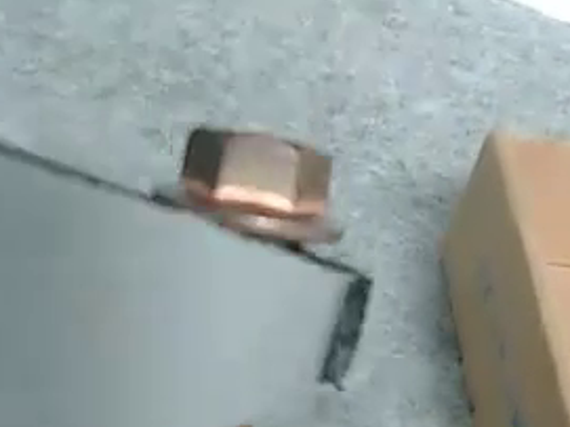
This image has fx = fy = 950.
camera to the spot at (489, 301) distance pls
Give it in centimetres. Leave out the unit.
26.8
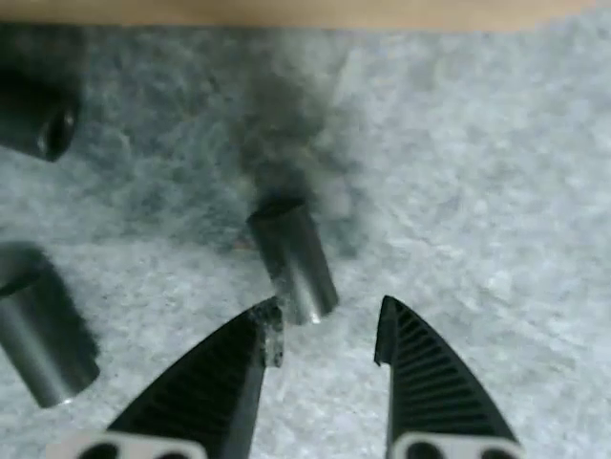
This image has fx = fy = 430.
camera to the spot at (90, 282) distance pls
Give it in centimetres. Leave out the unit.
12.7
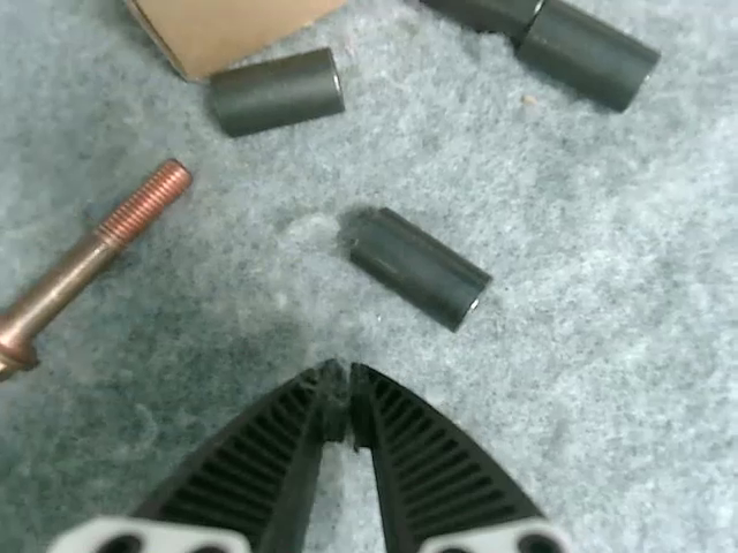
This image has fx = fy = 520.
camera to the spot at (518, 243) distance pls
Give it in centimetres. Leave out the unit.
14.4
